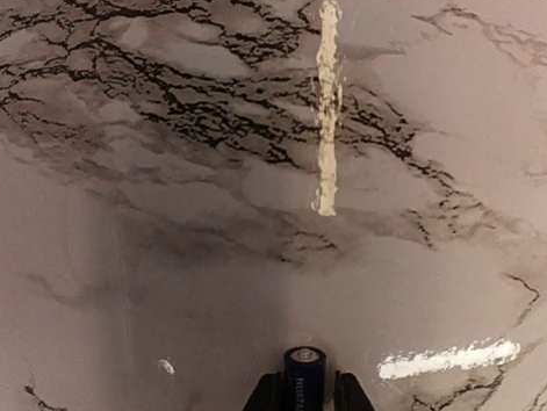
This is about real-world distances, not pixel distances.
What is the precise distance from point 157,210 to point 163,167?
1.0cm

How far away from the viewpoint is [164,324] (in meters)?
0.096

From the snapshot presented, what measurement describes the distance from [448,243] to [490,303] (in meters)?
0.024

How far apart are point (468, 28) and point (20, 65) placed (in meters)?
0.123

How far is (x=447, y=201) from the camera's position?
93mm

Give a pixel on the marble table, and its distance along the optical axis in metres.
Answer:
(100, 192), 0.093 metres

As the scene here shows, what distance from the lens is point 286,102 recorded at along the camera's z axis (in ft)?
0.297

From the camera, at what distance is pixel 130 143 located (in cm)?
9.1

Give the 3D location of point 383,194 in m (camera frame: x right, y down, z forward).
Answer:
(0.027, -0.003, 0.093)

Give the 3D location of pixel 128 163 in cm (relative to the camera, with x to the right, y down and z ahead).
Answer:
(-3.6, -1.0, 9.2)

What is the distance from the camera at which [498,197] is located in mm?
93

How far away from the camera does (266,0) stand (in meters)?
0.088

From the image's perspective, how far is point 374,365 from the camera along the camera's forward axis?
9.8 centimetres

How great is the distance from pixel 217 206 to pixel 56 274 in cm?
5.0

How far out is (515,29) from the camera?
0.088 m
